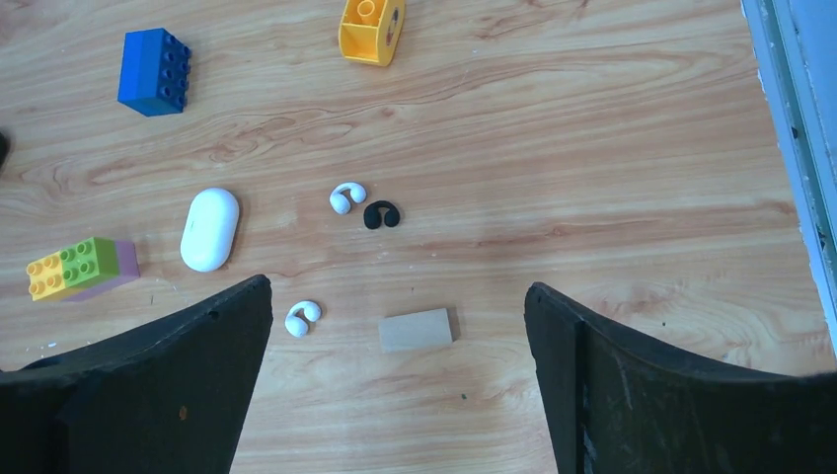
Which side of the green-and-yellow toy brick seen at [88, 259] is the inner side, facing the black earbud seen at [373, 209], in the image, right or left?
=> right
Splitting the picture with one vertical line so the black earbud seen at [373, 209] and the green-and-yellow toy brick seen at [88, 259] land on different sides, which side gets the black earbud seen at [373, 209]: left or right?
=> right
